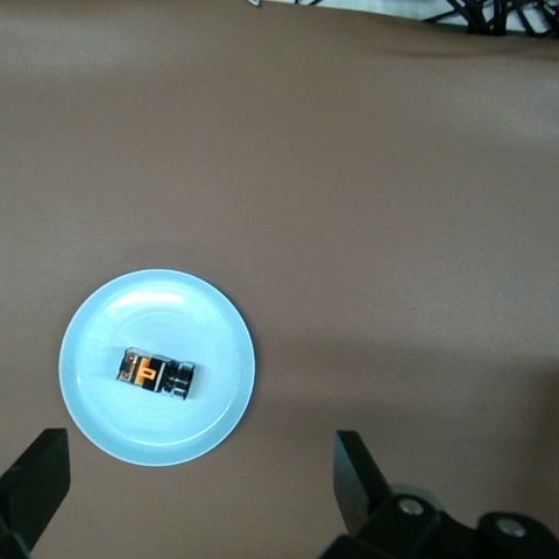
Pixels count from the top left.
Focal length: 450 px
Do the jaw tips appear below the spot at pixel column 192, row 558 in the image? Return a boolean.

False.

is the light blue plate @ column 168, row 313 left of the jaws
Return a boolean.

True

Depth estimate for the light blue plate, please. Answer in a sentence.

The camera is 44.2cm from the light blue plate.

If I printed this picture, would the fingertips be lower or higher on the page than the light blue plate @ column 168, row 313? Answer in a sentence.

In the picture, the fingertips appear lower than the light blue plate @ column 168, row 313.

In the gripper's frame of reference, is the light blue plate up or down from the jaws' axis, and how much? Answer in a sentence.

It's 0.9cm up.

